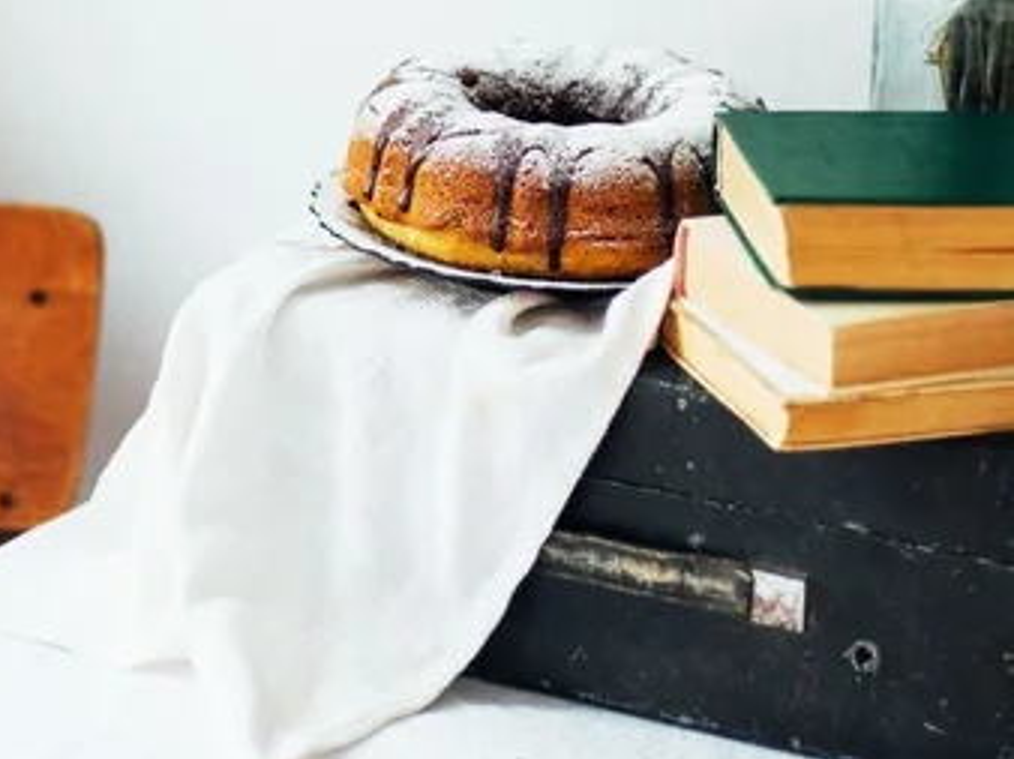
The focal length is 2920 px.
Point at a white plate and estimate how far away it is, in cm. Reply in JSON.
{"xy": [406, 259], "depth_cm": 164.5}
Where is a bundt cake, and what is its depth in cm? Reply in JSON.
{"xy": [538, 160], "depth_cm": 161.1}
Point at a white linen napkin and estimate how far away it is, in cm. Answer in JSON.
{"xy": [340, 490], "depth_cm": 161.8}
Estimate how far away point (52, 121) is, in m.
2.21
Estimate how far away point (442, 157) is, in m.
1.63
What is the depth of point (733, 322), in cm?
151.3
